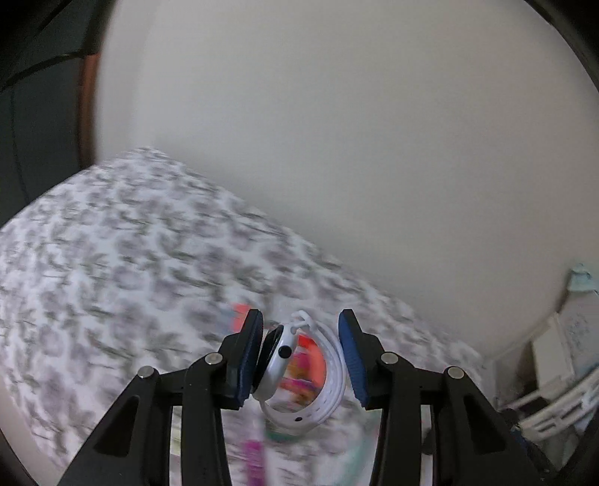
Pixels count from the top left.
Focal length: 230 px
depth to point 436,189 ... 385 millimeters
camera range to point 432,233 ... 432 millimeters
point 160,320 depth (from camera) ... 298 millimeters
